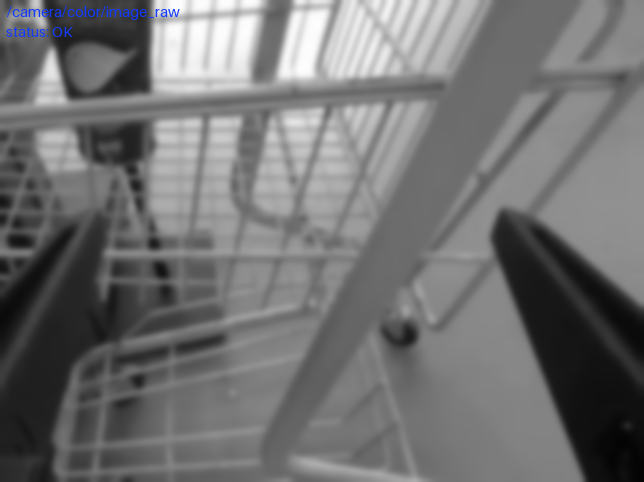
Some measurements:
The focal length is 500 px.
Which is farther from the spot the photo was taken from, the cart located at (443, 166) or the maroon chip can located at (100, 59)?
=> The maroon chip can.
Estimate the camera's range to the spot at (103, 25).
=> 31.0 centimetres.
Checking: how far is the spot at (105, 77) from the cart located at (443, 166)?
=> 23.6 centimetres.
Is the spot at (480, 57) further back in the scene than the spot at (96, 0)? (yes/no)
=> No.
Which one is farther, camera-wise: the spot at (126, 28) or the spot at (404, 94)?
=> The spot at (126, 28).
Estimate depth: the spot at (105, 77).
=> 32.8 centimetres.
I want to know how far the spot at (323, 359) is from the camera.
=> 35.6 centimetres.
